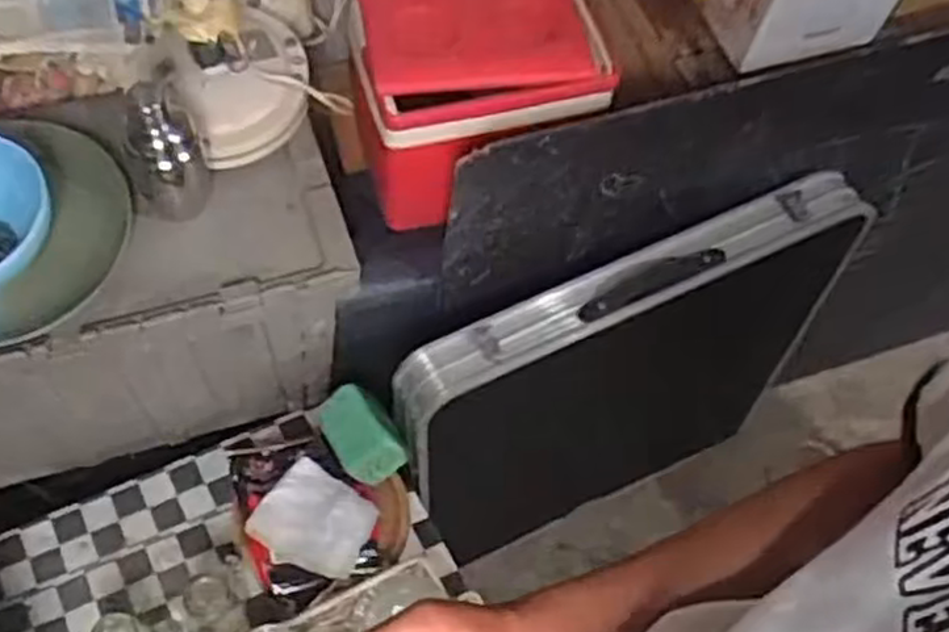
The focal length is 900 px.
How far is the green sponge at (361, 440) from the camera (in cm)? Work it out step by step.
Edges: (335, 390), (389, 478)
Real size ≈ 12.1 cm
Apparent size = √((389 − 335)² + (478 − 390)²) = 103 px
Depth = focal length × real size ÷ apparent size = 900 × 12.1 ÷ 103 = 105.7 cm
